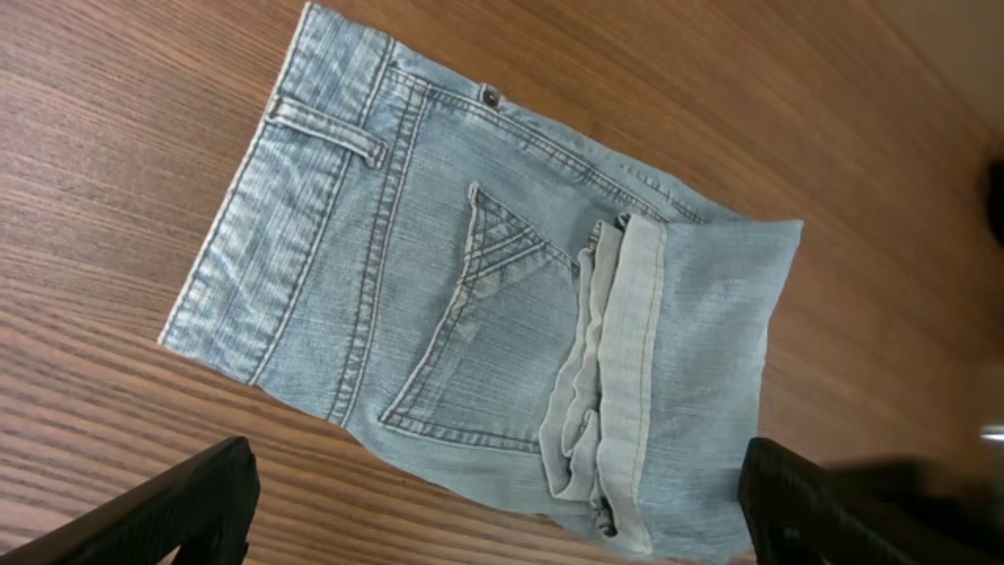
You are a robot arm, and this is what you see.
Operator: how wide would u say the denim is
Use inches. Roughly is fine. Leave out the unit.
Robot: 9
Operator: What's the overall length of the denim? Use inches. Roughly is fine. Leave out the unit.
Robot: 14
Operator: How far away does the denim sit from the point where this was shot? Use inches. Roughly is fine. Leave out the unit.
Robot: 11
